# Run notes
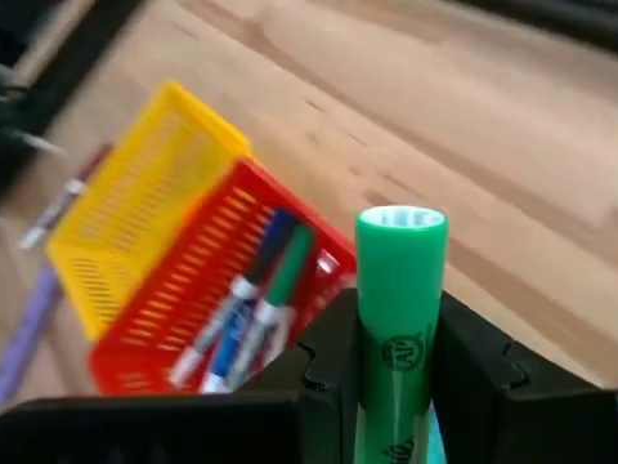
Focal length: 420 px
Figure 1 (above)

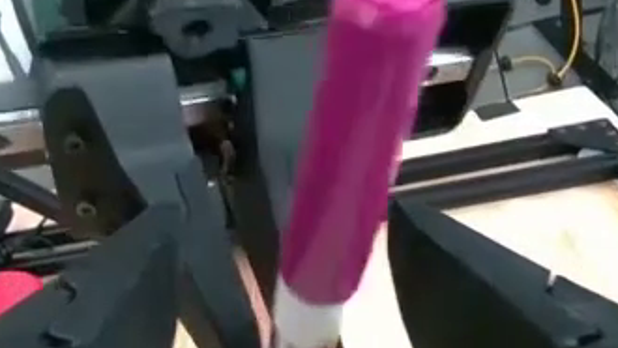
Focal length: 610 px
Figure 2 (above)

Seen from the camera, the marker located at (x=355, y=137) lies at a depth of seventy millimetres.
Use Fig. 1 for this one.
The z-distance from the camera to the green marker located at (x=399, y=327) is seventy-seven millimetres.
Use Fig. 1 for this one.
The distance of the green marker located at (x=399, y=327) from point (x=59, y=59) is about five hundred ninety-three millimetres.
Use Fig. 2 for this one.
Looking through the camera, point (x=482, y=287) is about eighty millimetres away.
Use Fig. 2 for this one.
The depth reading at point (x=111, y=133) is one hundred twenty-six millimetres.
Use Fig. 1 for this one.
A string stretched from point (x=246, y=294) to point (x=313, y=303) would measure thirty-nine millimetres.
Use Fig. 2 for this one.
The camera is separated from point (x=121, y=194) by one hundred thirty-three millimetres.
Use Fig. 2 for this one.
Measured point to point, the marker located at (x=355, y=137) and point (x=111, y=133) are seventy-three millimetres apart.
